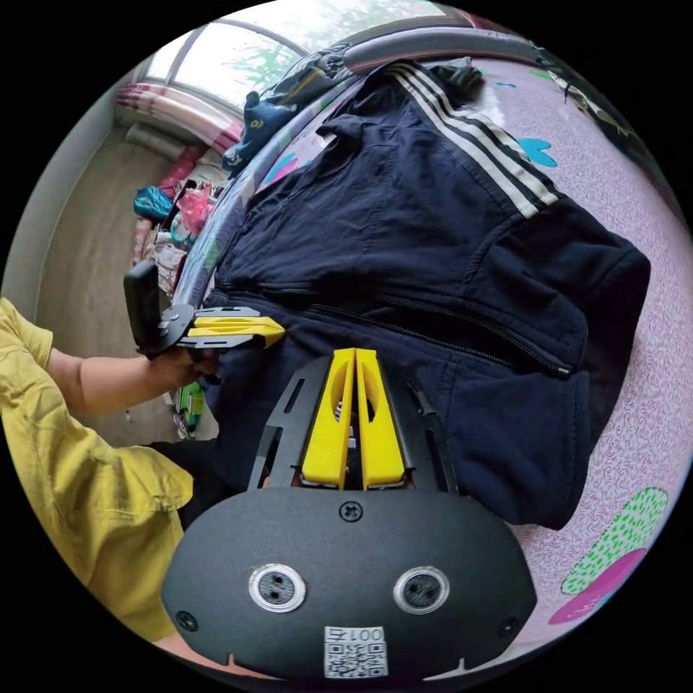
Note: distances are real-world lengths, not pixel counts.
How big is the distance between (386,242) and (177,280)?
183.6cm

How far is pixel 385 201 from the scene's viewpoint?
0.20 m

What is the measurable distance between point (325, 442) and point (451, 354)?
11.3 cm

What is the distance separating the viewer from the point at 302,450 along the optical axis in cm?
6.5

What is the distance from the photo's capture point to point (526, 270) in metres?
0.10

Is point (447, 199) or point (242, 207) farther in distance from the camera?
point (242, 207)

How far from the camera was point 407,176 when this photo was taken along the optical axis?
17.1 centimetres

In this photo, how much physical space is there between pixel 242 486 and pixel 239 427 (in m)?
0.09

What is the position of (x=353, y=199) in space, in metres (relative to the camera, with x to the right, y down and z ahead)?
(0.003, -0.211, 0.236)

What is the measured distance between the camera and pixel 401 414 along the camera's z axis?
78 millimetres

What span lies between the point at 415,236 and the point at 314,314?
0.14 m

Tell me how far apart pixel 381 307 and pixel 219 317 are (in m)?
0.19

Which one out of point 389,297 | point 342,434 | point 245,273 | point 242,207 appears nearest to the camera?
point 342,434

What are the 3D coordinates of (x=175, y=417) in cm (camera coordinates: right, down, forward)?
(-272.1, 99.6, 238.2)

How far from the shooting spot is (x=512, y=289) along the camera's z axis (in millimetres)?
107

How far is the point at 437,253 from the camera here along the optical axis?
0.500 feet

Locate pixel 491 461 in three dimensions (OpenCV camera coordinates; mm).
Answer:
(81, 62, 91)

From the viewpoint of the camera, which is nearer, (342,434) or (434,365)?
(342,434)

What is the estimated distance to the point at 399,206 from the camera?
180 millimetres

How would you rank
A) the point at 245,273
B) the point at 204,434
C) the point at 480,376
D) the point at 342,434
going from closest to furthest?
the point at 342,434 → the point at 480,376 → the point at 245,273 → the point at 204,434

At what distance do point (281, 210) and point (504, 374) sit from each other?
476 millimetres

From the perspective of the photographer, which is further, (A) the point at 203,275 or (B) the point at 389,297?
(A) the point at 203,275

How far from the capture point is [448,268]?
14.4 cm
